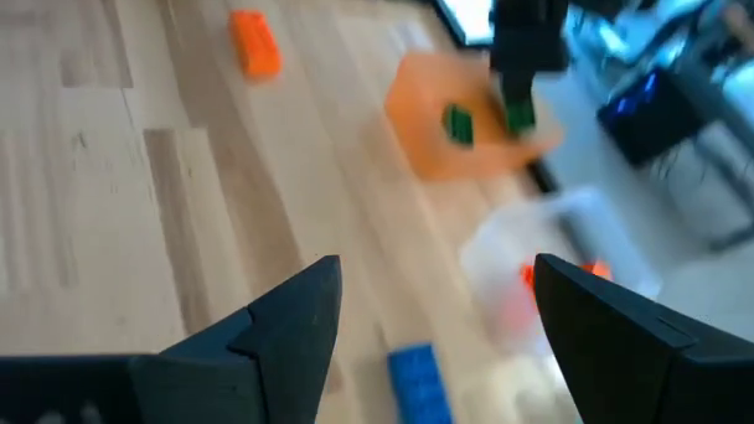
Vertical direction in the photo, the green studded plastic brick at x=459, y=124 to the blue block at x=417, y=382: down.
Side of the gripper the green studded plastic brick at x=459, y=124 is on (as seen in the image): right
